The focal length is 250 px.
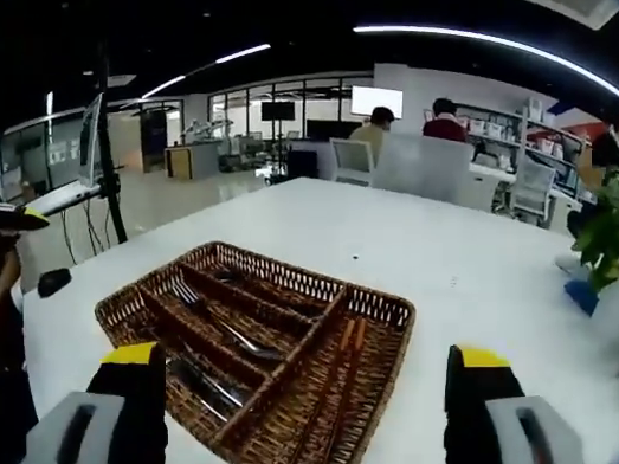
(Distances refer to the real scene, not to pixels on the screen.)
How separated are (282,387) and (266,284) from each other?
0.640 ft

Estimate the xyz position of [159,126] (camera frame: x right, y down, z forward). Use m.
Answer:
(-3.691, -2.659, 4.975)

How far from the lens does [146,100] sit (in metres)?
4.535

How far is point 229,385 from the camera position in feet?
0.703

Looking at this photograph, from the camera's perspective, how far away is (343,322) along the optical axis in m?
0.310

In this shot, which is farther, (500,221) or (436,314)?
(500,221)

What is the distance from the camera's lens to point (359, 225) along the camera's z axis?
0.637 meters

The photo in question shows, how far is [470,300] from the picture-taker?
1.170 feet

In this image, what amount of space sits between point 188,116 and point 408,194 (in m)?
6.281

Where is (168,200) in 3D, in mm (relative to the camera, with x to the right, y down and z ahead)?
(-2126, -488, 3341)

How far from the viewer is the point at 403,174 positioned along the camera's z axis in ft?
3.499

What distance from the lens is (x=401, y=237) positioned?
58.0 cm

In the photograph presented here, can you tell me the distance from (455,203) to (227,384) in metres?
1.042

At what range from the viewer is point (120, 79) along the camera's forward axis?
3314mm

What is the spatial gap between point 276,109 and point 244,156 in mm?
1454

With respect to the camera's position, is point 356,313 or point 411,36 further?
point 411,36

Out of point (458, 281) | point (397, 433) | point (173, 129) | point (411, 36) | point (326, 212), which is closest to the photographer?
point (397, 433)

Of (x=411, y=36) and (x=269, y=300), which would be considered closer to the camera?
(x=269, y=300)

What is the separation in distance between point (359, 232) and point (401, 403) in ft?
1.404

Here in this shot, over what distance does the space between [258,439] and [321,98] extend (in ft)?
18.798

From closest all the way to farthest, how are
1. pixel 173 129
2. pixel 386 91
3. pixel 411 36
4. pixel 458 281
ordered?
pixel 458 281, pixel 386 91, pixel 411 36, pixel 173 129

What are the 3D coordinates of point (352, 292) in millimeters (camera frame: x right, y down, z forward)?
(57, 80, 320)

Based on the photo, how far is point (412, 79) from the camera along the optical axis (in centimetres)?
396.5
